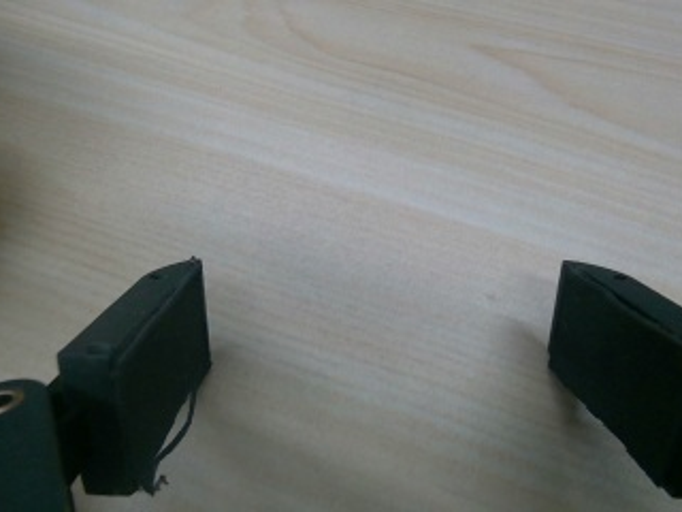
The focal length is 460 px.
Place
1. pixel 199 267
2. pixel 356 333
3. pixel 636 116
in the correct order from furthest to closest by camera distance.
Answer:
1. pixel 636 116
2. pixel 356 333
3. pixel 199 267

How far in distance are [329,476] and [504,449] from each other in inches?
1.43

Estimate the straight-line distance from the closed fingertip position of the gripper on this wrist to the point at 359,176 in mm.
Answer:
33

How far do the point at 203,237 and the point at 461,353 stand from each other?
7.0cm

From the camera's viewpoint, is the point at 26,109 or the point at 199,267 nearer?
the point at 199,267

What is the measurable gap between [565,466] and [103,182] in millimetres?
133

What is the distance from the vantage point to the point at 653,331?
0.066 meters

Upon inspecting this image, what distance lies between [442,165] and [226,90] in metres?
0.071

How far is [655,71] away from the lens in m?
0.149

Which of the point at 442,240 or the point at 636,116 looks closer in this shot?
the point at 442,240

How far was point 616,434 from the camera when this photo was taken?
7.3 cm

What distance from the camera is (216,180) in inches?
5.05

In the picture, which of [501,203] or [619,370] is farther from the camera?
[501,203]

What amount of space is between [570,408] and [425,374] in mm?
31

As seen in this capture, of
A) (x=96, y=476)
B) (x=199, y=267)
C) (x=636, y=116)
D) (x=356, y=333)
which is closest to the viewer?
(x=96, y=476)

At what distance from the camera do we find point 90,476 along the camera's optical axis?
0.063 meters

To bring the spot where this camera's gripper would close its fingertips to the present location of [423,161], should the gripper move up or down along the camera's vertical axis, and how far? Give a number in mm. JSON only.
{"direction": "up", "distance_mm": 33}

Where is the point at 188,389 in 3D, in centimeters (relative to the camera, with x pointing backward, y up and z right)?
(-8.0, -2.3, -2.6)

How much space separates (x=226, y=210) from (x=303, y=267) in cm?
2.7

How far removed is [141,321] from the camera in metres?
0.067

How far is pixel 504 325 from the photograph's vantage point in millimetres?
108

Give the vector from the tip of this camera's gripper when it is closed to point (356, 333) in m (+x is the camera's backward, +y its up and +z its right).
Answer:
(0.005, -0.011, -0.004)

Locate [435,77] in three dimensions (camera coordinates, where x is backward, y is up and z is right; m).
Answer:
(-0.147, 0.057, 0.030)

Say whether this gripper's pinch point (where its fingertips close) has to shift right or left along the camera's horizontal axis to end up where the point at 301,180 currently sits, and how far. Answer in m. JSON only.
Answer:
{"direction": "left", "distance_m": 0.019}

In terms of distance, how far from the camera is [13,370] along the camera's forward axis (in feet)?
0.337

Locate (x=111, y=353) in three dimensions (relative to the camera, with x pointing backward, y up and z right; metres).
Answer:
(-0.060, -0.013, -0.030)

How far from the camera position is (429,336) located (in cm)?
10.7
